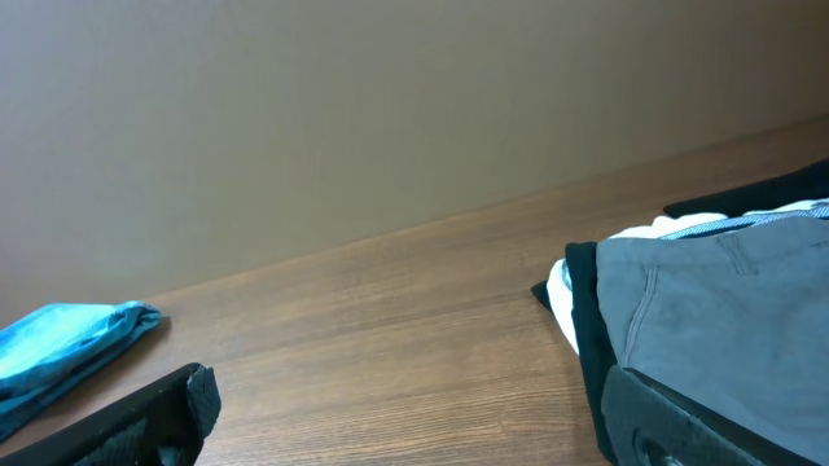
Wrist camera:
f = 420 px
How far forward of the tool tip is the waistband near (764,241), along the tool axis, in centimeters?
roughly 22.4 cm

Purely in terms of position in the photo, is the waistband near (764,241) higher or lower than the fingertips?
higher

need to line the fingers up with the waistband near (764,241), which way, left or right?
right

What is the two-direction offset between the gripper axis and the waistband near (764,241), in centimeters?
right 27.7 cm; down 7.2 cm

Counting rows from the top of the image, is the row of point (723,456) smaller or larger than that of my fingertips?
larger

